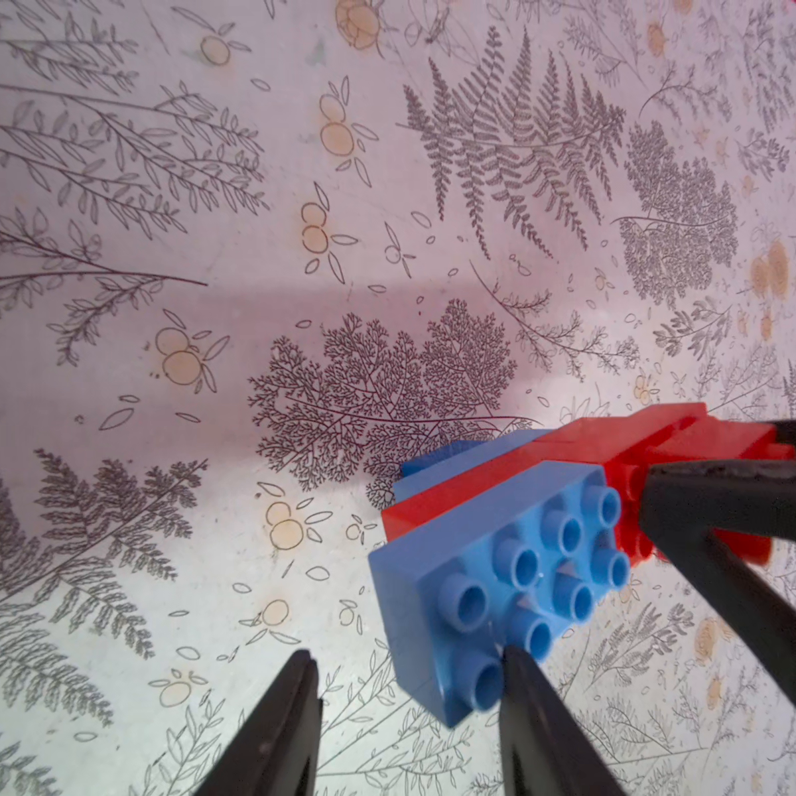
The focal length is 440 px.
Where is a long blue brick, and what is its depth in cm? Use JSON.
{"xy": [507, 570], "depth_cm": 8.7}
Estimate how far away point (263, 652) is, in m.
0.149
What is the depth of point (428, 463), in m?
0.180
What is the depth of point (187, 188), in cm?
13.9
